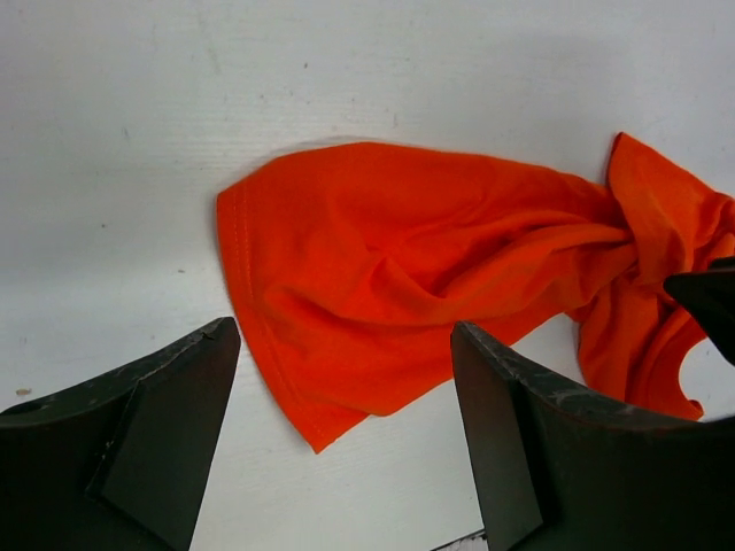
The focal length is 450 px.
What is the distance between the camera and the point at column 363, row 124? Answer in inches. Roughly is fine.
It's roughly 12 inches from the lens.
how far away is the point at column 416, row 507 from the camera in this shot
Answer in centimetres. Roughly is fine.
37 centimetres, roughly.
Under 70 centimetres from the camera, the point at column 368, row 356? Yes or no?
Yes.
